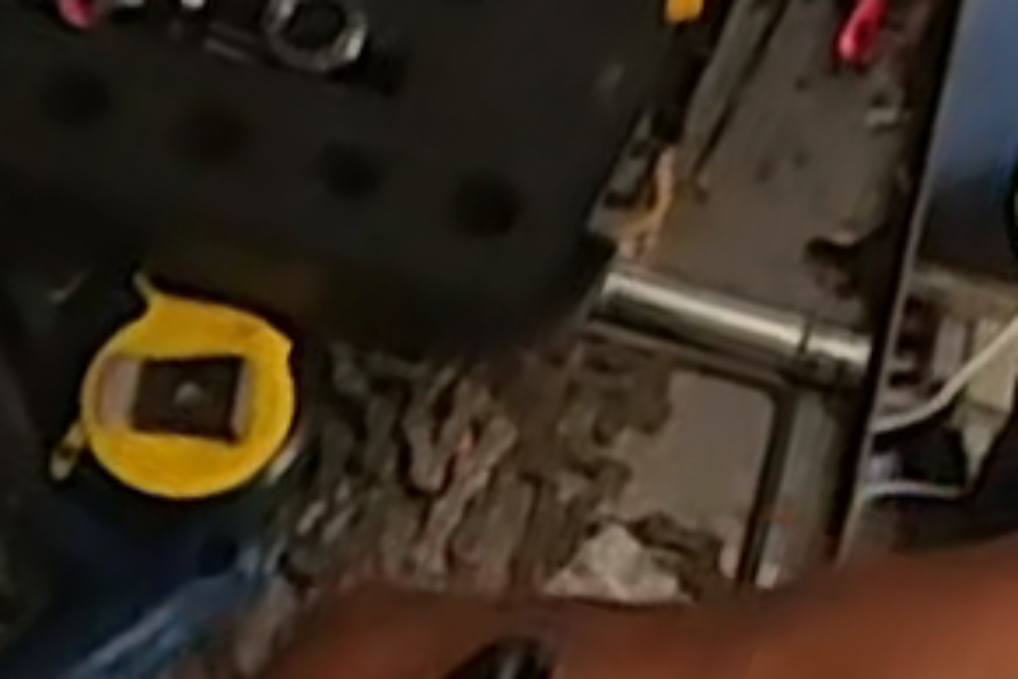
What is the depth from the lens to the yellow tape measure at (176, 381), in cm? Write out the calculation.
Opposite edges: (82, 373), (297, 431)
Real size parallel to the image plane ≈ 5.6 cm
Size in pixels = √((297 − 82)² + (431 − 373)²) = 223 px
Focal length ≈ 2460 px
Depth = focal length × real size / size in pixels = 2460 × 5.6 / 223 = 61.8 cm
